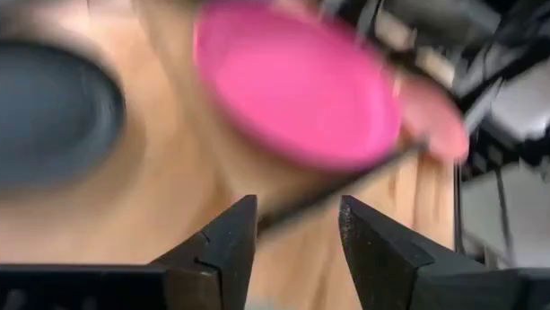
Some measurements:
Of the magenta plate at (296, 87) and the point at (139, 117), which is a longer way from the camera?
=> the point at (139, 117)
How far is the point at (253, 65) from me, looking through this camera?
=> roughly 274 mm
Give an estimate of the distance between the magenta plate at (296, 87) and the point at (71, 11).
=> roughly 349 mm
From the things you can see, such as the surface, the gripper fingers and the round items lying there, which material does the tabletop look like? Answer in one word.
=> Wood
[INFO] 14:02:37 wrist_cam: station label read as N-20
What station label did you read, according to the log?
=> The station label was read as N-20.
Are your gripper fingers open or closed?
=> They are open, with a gap between them.
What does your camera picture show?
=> A blurry view past two black gripper fingers shows a bright pink plate and a dark blue-grey round dish on a light wooden surface, with dark clutter at the upper right.
